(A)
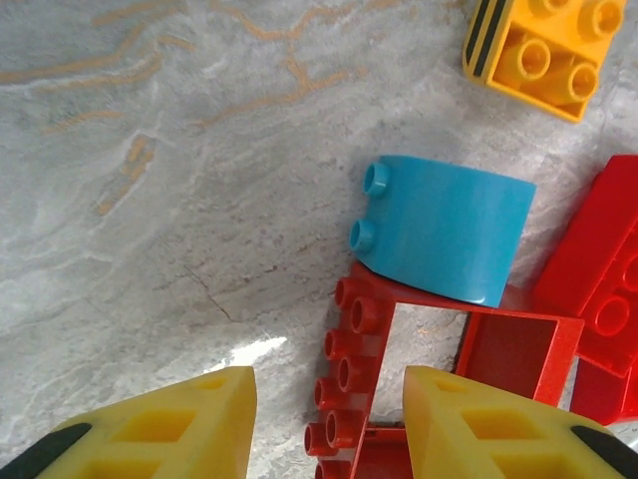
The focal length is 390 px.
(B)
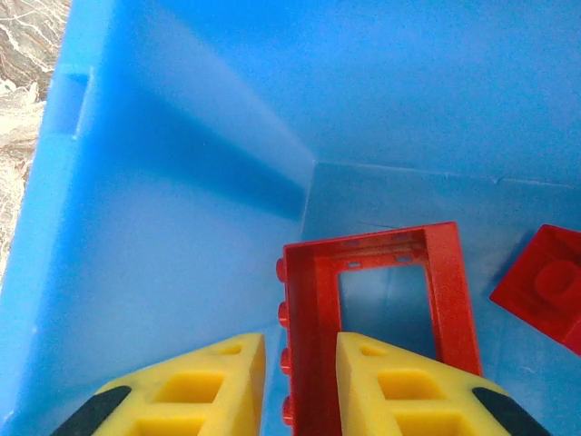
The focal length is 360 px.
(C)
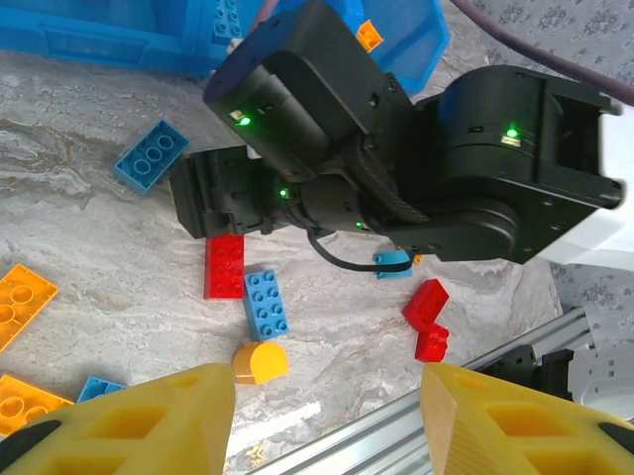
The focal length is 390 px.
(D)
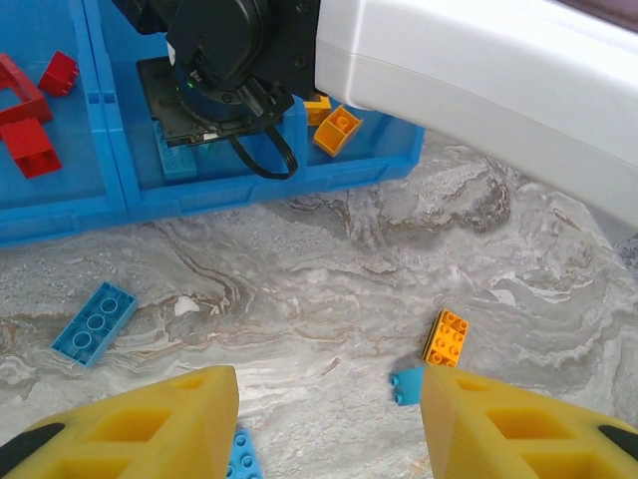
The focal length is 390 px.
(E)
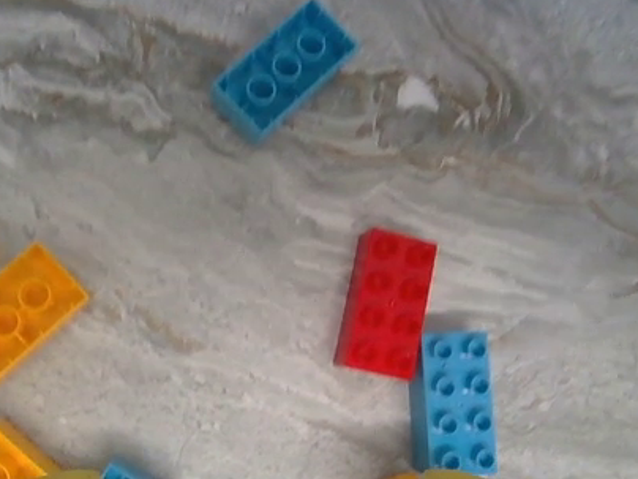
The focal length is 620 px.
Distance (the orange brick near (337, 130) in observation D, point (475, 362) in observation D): 29.7 centimetres
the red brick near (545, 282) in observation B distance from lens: 11.0 centimetres
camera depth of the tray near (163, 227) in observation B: 8.2 centimetres
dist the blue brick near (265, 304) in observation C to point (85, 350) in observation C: 14.9 centimetres
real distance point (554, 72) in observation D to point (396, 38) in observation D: 5.4 centimetres
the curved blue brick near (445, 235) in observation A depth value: 9.5 centimetres
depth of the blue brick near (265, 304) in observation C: 36.7 centimetres
